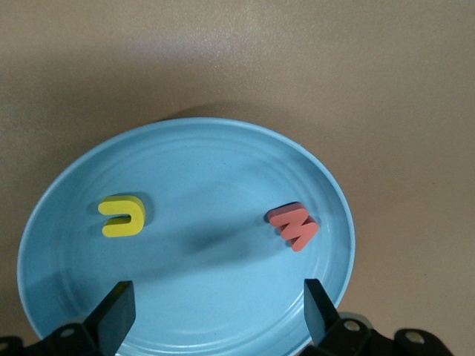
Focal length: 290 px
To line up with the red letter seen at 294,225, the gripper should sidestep right.
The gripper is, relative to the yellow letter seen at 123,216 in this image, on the right.
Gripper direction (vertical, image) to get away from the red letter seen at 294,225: down.
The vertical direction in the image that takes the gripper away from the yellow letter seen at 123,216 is down.
